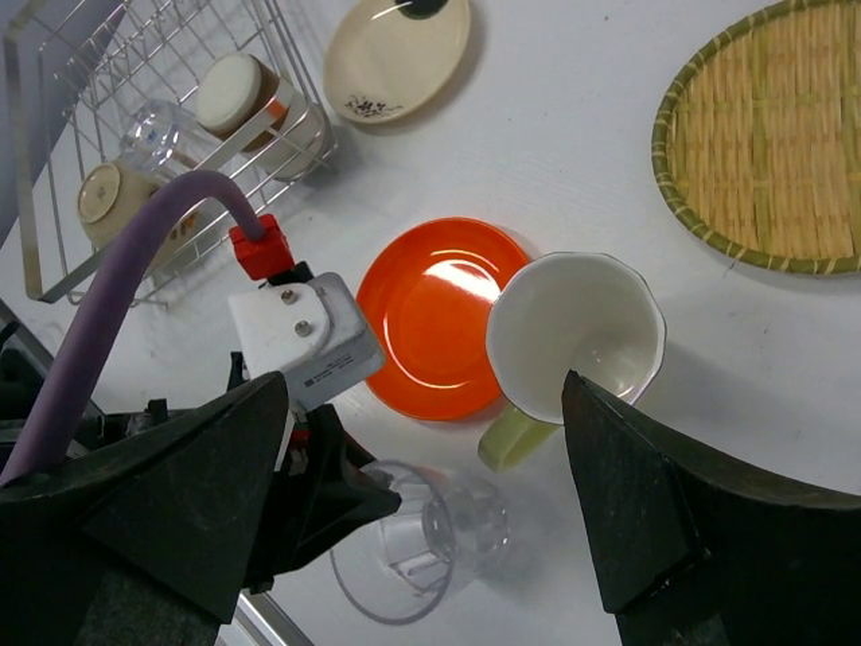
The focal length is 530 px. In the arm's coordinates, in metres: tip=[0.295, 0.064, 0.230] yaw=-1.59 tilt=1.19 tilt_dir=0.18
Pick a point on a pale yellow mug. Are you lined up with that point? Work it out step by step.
Pale yellow mug: pixel (511, 436)
Where the gripper would land if lowered vertically: (533, 417)
Gap right in the picture ≈ -0.016 m
Gap up in the picture ≈ -0.007 m
Picture right, in the arm's axes = (cos(yaw), sin(yaw)) = (cos(-1.59), sin(-1.59)) = (-0.019, -1.000)
Picture up, in the arm's axes = (-sin(yaw), cos(yaw)) = (1.000, -0.019)
Move = gap right × picture right + gap up × picture up = -0.016 × (-0.019, -1.000) + (-0.007) × (1.000, -0.019) = (-0.007, 0.016) m
New position = tip + move = (0.295, 0.064) + (-0.007, 0.016) = (0.288, 0.080) m
Length of the move = √((-0.007)² + 0.016²) = 0.017 m
Lined up (within 0.02 m)? 0.017 < 0.02, so yes
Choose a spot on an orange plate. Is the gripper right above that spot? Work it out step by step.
Orange plate: pixel (437, 316)
Where the gripper would land if lowered vertically: (533, 417)
Gap right in the picture ≈ -0.101 m
Gap up in the picture ≈ 0.086 m
Picture right, in the arm's axes = (cos(yaw), sin(yaw)) = (cos(-1.59), sin(-1.59)) = (-0.019, -1.000)
Picture up, in the arm's axes = (-sin(yaw), cos(yaw)) = (1.000, -0.019)
Move = gap right × picture right + gap up × picture up = -0.101 × (-0.019, -1.000) + 0.086 × (1.000, -0.019) = (0.088, 0.099) m
New position = tip + move = (0.295, 0.064) + (0.088, 0.099) = (0.383, 0.163) m
Length of the move = √(0.088² + 0.099²) = 0.132 m
Lined up (within 0.02 m)? 0.132 ≥ 0.02, so no
